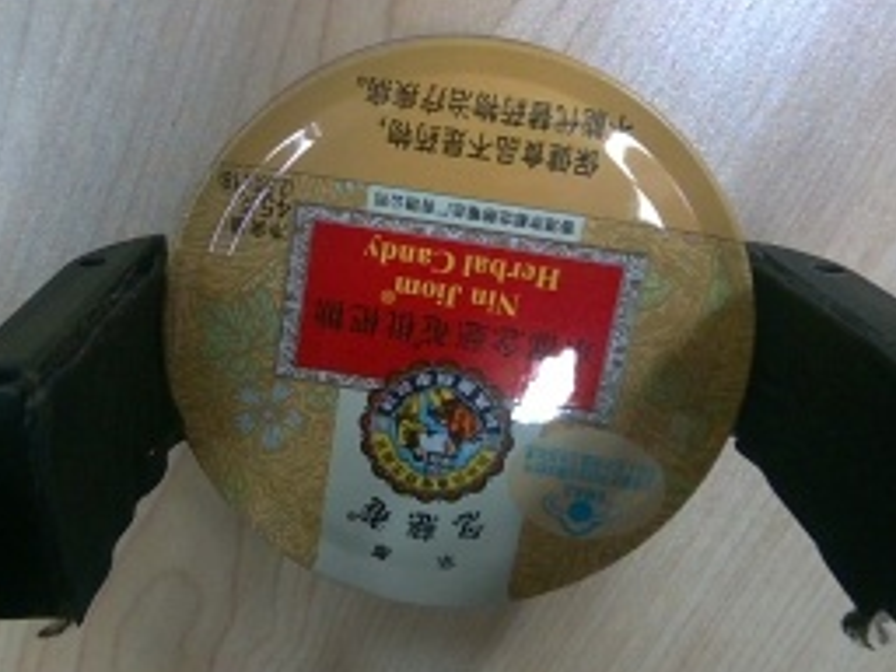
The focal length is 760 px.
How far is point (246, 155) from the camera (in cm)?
7.7
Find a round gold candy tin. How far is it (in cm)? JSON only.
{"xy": [463, 306], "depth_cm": 7.9}
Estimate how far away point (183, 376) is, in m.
0.08
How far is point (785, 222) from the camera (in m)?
0.11
